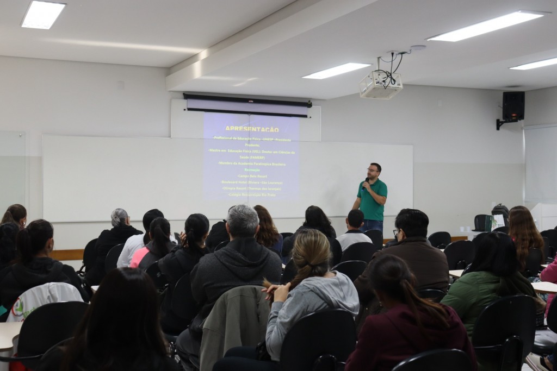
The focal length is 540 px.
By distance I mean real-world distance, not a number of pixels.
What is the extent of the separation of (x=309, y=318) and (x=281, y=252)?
9.16ft

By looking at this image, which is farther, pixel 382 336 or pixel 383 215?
pixel 383 215

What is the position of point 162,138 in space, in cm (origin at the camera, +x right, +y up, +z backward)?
(-167, 68, -772)

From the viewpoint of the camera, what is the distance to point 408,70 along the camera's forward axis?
21.2 feet

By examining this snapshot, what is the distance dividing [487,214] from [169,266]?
802 centimetres

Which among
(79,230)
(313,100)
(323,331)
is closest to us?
(323,331)

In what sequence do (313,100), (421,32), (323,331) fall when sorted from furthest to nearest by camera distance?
(313,100) → (421,32) → (323,331)

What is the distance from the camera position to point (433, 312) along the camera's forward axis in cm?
185

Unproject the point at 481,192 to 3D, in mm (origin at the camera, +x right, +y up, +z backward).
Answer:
(3777, -121, -10008)

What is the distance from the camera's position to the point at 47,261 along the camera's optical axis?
2.89 meters

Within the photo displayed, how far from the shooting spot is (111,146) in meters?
7.44

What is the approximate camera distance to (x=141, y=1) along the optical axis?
15.8 feet

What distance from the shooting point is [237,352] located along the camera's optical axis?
8.30ft

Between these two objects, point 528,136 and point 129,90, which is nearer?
point 129,90

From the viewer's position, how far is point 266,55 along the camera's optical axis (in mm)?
5629

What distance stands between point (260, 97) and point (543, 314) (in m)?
5.69

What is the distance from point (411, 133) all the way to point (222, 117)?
346 centimetres

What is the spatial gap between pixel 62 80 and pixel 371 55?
4.21m

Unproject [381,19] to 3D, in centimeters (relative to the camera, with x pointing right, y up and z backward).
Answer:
(80, 130, -422)

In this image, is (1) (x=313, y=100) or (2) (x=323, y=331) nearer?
(2) (x=323, y=331)

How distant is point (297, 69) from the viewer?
20.8ft

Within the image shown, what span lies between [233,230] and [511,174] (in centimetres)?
862

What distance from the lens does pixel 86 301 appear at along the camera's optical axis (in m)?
2.89
